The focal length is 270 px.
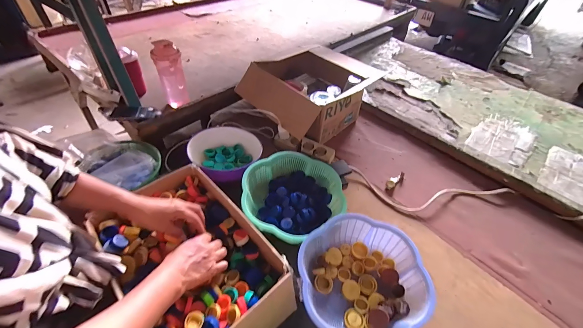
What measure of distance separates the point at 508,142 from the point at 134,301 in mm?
1149

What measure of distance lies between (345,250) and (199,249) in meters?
0.342

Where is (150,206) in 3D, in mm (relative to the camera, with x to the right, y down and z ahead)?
(-255, 76, 495)

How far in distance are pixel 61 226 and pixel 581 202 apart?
1191mm

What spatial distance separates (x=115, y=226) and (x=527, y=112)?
1.460 metres

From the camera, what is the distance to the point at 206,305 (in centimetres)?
49.4

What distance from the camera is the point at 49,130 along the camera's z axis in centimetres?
200.8

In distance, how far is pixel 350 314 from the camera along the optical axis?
0.563 m

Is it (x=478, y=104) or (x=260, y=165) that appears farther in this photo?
(x=478, y=104)

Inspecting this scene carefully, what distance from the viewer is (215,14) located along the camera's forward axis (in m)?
1.667

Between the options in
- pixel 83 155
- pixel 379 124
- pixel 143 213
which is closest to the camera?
pixel 143 213

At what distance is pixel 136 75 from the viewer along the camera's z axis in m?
0.924

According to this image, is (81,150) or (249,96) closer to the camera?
(81,150)

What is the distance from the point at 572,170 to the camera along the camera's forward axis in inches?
33.91

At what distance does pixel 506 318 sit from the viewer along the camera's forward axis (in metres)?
0.591

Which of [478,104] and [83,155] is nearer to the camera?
[83,155]

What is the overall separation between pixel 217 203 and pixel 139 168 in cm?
24.1

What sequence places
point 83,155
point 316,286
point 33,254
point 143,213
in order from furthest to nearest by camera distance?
1. point 83,155
2. point 316,286
3. point 143,213
4. point 33,254

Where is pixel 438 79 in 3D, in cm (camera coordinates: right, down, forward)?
(66.6, -38.1, 124.1)

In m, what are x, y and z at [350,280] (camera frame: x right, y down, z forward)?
(0.133, 0.260, 0.612)

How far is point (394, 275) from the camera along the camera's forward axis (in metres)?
0.606

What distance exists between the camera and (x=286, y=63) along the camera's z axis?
1001 mm

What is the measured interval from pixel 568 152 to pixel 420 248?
720mm
